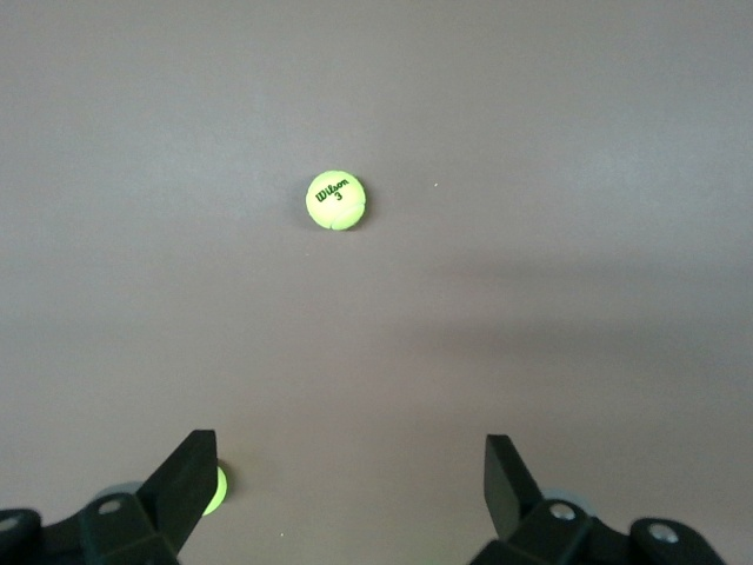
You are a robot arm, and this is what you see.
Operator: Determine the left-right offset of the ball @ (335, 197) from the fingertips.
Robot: Probably 4.0 cm left.
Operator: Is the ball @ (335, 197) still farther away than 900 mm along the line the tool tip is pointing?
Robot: no
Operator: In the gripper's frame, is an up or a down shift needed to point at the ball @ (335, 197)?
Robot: You'd move up.
